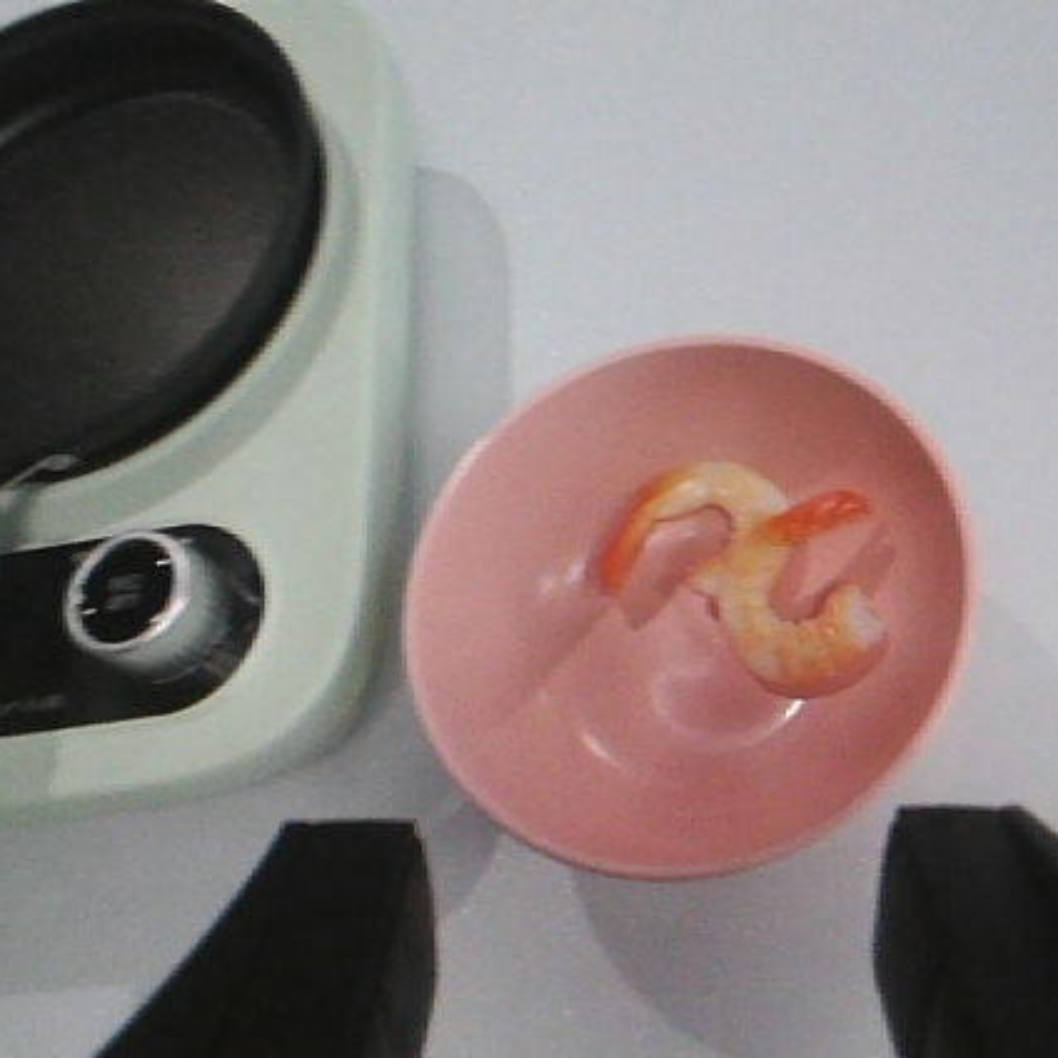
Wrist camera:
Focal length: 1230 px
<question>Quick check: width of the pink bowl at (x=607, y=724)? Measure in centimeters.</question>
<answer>13.3</answer>
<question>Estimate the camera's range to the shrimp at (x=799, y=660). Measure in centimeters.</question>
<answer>31.6</answer>
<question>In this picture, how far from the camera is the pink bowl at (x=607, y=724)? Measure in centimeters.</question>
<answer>32.8</answer>
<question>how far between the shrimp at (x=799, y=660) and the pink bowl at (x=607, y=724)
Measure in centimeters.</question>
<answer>5.4</answer>
